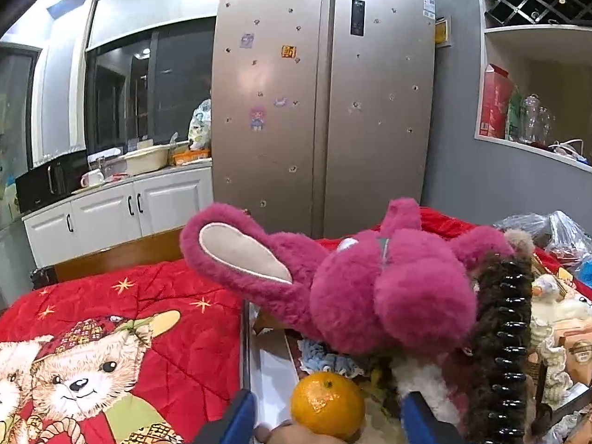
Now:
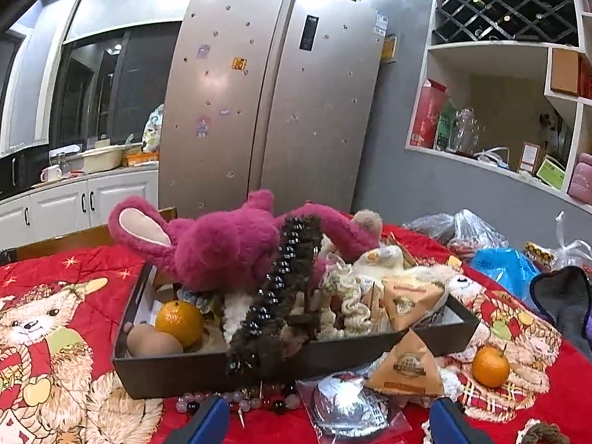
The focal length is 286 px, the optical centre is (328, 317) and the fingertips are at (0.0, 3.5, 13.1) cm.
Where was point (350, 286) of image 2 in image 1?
[555, 350]
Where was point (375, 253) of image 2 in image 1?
[538, 287]
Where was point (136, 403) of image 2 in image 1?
out of view
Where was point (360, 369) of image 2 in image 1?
[543, 440]
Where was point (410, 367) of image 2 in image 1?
out of view
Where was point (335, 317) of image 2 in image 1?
[536, 388]
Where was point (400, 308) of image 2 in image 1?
[580, 356]
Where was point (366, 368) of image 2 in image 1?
[549, 438]
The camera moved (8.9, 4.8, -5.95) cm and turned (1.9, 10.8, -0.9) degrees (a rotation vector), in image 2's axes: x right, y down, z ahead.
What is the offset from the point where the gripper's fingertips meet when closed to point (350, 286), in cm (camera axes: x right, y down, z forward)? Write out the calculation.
Same point in image 1: (555, 350)
Lens distortion: too large to triangulate
Estimated depth ≈ 20.7 cm
Right of the camera = (x - centre x) · depth / focal length = (350 - 328) · 20.7 / 286 = 1.6 cm
Down from the camera = (y - centre y) · depth / focal length = (286 - 317) · 20.7 / 286 = -2.2 cm
Offset = (right, down, depth) - fingertips = (1.6, -2.2, 20.7) - (0.0, 3.5, 13.1) = (1.6, -5.7, 7.6) cm
Would closing now pinch that exact spot? no
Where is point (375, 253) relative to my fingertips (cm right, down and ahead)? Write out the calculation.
Same point in image 1: (538, 287)
Lens distortion: too large to triangulate
Estimated depth ≈ 27.9 cm
Right of the camera ≈ 4.7 cm
Down from the camera ≈ -6.4 cm
Offset = (right, down, depth) - fingertips = (4.7, -6.4, 27.9) - (0.0, 3.5, 13.1) = (4.7, -9.9, 14.8) cm
Would closing now pinch that exact spot? no
